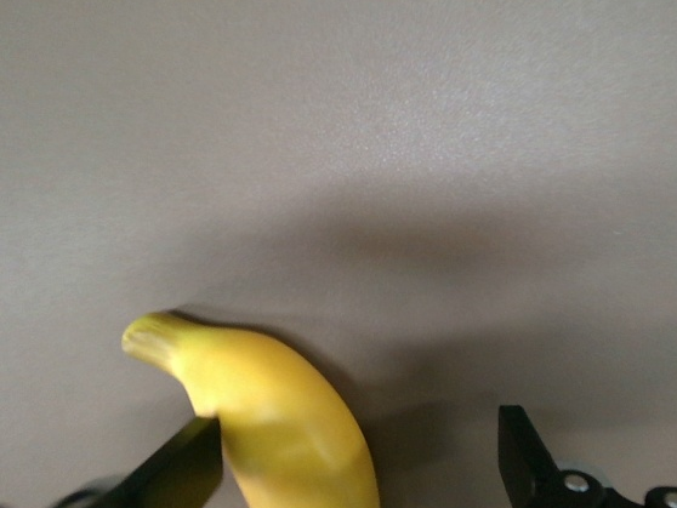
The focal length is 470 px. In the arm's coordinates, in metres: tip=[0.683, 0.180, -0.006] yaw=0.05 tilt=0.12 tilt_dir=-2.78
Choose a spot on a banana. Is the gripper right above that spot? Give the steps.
Banana: at (285, 423)
Going straight down, the gripper lands at: (362, 418)
Error right in the image ~ -0.021 m
Error up in the image ~ 0.007 m
Image right, in the arm's axes = (cos(yaw), sin(yaw)) = (cos(0.05), sin(0.05)) = (0.999, 0.050)
Image up, in the arm's axes = (-sin(yaw), cos(yaw)) = (-0.050, 0.999)
Move = error right * image right + error up * image up = -0.021 * (0.999, 0.050) + 0.007 * (-0.050, 0.999) = (-0.021, 0.006) m
Target = tip + move = (0.683, 0.180) + (-0.021, 0.006) = (0.662, 0.186) m
Distance to move = sqrt((-0.021)**2 + 0.006**2) = 0.022 m
Lined up (within 0.02 m)? 0.022 >= 0.02, so no
